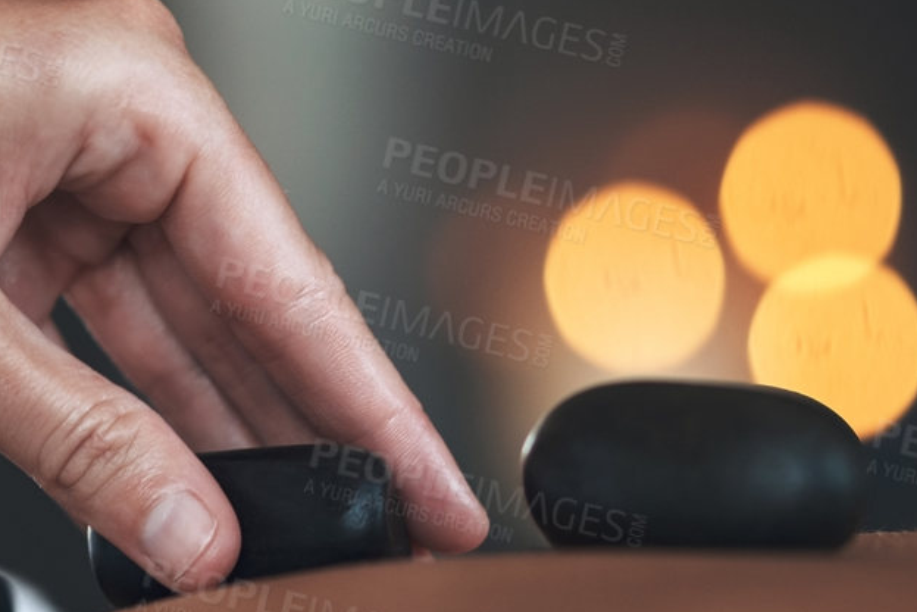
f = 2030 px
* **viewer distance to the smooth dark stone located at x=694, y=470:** 32.3 centimeters
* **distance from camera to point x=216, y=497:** 34.5 centimeters
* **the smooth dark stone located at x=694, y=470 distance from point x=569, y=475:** 2.1 centimeters
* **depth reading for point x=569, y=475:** 33.0 centimeters
